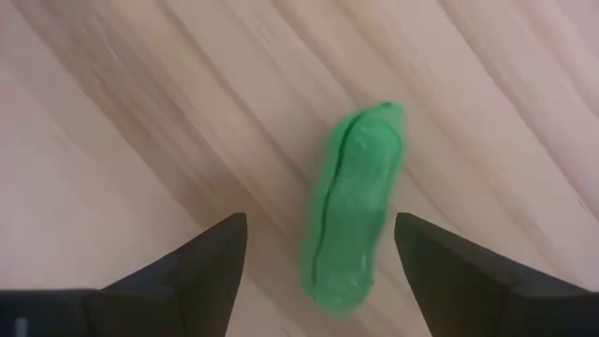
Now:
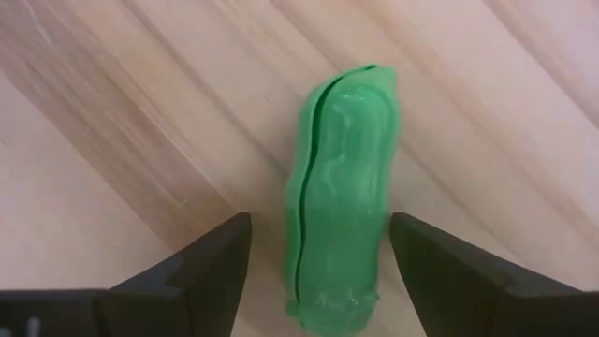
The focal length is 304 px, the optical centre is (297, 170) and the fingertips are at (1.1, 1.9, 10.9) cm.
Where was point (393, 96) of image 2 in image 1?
[401, 130]
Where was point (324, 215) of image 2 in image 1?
[339, 218]
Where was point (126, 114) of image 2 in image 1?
[176, 122]
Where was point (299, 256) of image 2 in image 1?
[317, 248]
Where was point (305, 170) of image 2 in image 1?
[329, 185]
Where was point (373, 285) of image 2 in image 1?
[370, 273]
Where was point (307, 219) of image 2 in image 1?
[327, 222]
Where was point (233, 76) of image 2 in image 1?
[268, 97]
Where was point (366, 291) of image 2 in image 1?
[365, 278]
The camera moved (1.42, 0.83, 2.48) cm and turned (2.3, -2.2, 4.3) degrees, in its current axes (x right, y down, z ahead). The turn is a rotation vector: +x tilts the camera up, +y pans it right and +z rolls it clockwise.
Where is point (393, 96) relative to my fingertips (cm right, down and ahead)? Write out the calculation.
Match in image 1: (401, 130)
Lens distortion: small
With the camera's turn undone = (401, 130) rotated by (-2.3, 2.2, -4.3) degrees = (411, 134)
Disparity in y = 134 - 96 = 38 px
Pixels from centre = 134 - 170 = -36 px
Depth = (focal length · move down - pixels from centre · move ahead) / disparity = (304 · 0.83 - (-36) · 2.48) / 38 = (252.32 - (-89.28)) / 38 = 341.6 / 38 = 9.0 cm
Right of the camera = (x - centre x) · depth / focal length = (393 - 297) · 9.0 / 304 = 2.8 cm
Down from the camera = (y - centre y) · depth / focal length = (96 - 170) · 9.0 / 304 = -2.2 cm
From the fingertips = (right, down, depth) - fingertips = (2.8, -2.2, 9.0) - (1.1, 1.9, 10.9) = (1.7, -4.1, -1.9) cm
Between the fingers? no
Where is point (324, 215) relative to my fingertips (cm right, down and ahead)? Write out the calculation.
Match in image 1: (339, 218)
Lens distortion: small
With the camera's turn undone = (339, 218) rotated by (-2.3, 2.2, -4.3) degrees = (355, 227)
Disparity in x = 355 - 324 = 31 px
Pixels from centre = 355 - 297 = 58 px
Depth = (focal length · move right - pixels from centre · move ahead) / disparity = (304 · 1.42 - 58 · 2.48) / 31 = (431.68 - 143.84) / 31 = 287.84 / 31 = 9.3 cm
Right of the camera = (x - centre x) · depth / focal length = (324 - 297) · 9.3 / 304 = 0.8 cm
Down from the camera = (y - centre y) · depth / focal length = (215 - 170) · 9.3 / 304 = 1.4 cm
From the fingertips = (right, down, depth) - fingertips = (0.8, 1.4, 9.3) - (1.1, 1.9, 10.9) = (-0.3, -0.5, -1.6) cm
Between the fingers? yes
